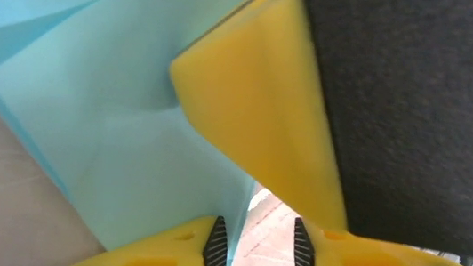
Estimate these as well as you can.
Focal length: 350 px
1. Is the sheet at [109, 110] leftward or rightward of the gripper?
left
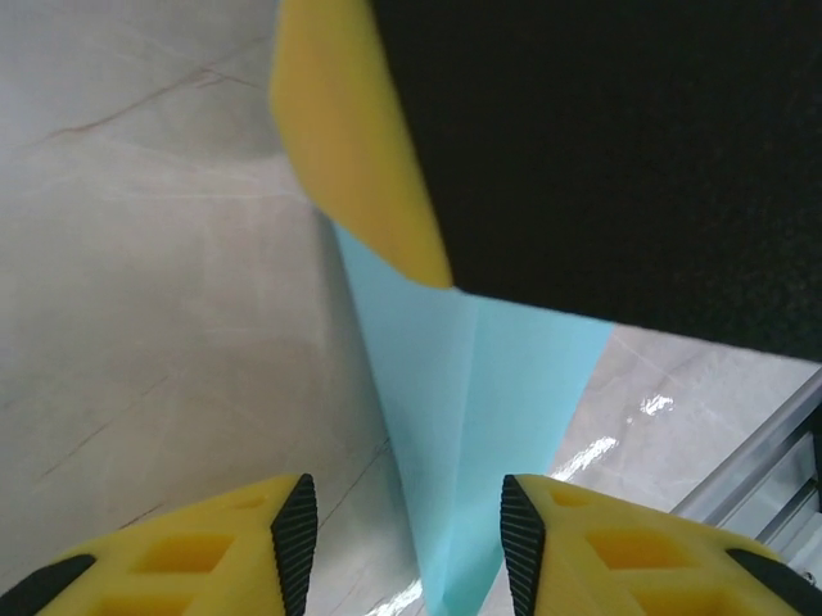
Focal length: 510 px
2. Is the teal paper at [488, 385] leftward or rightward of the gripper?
right
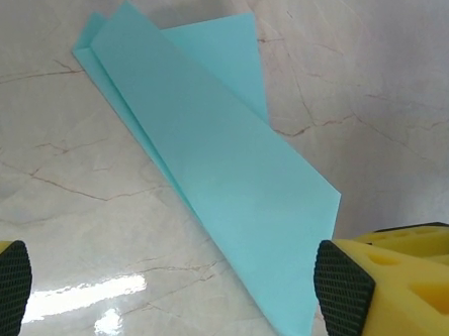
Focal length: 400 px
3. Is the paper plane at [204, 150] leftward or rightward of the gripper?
right
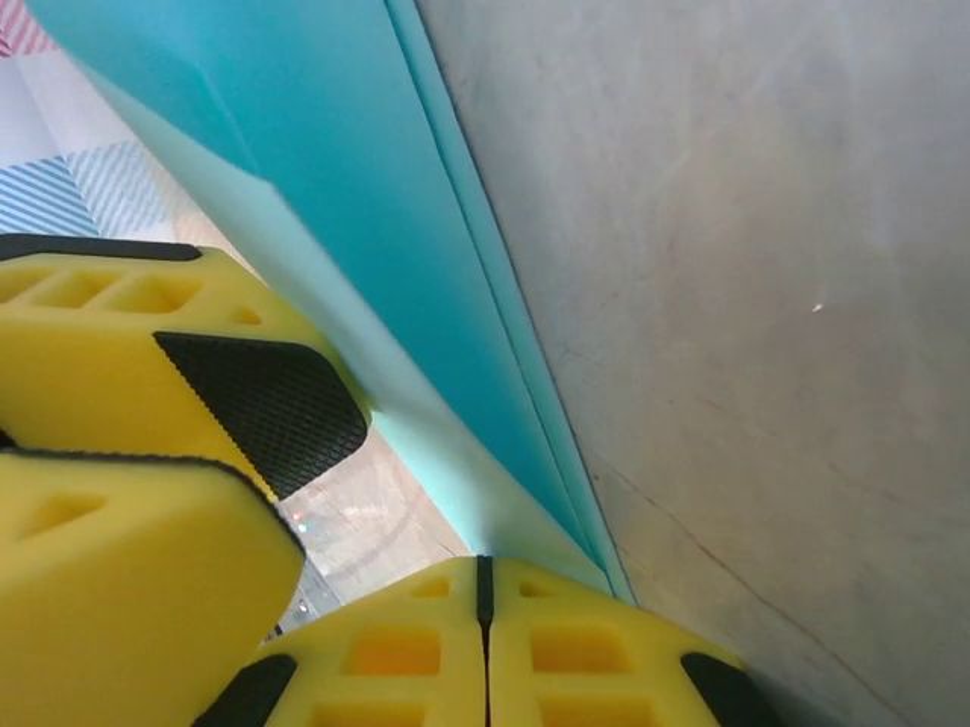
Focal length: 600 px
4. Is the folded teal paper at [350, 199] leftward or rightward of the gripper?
left
